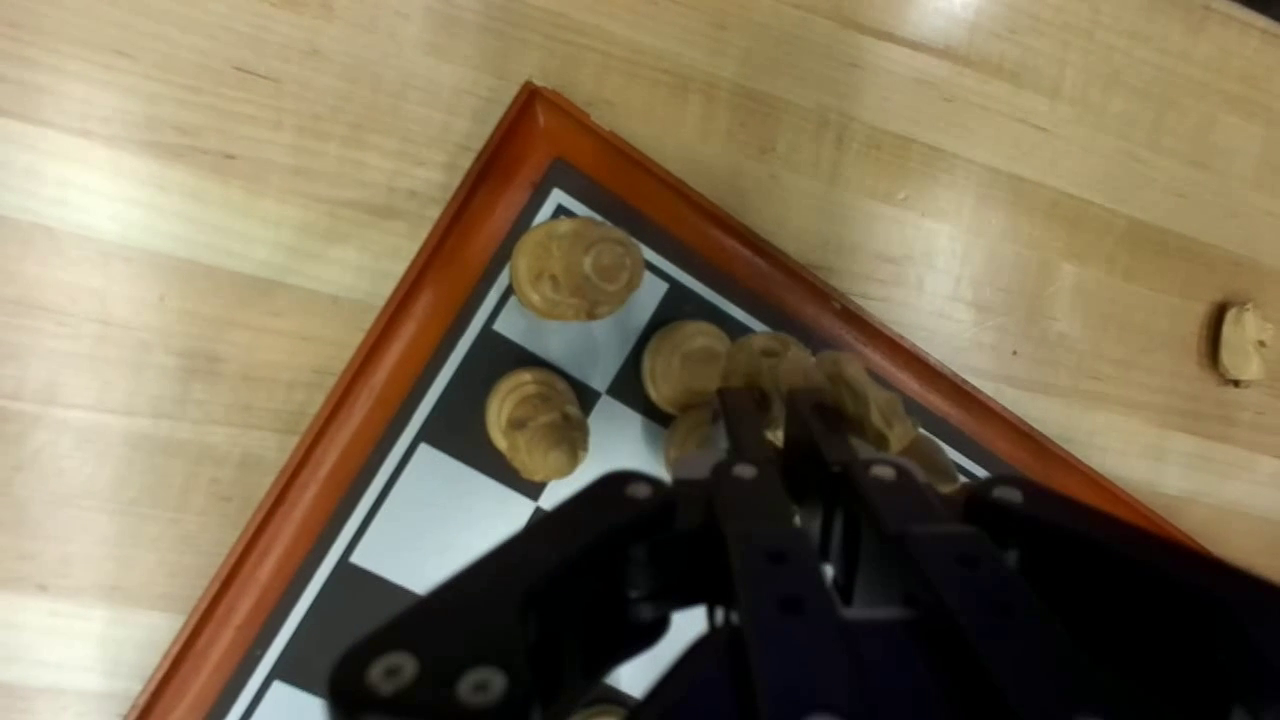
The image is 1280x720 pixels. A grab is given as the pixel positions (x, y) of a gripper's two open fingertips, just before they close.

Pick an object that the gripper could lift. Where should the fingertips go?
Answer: [[527, 363], [545, 500]]

